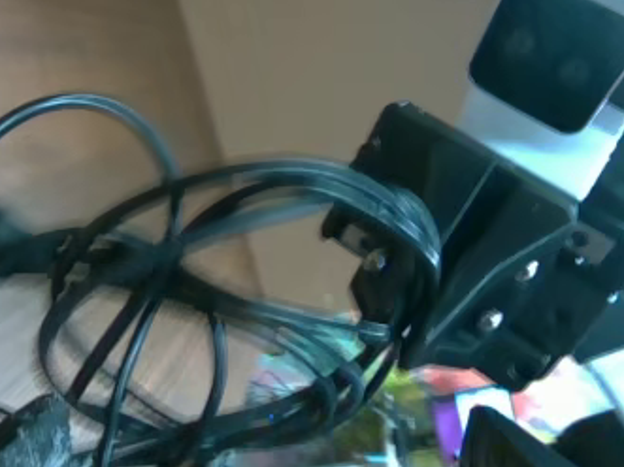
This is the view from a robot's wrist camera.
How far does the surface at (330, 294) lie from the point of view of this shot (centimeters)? 105.4cm.
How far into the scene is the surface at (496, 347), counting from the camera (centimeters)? 22.0cm.
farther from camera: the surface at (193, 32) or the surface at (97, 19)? The surface at (193, 32).
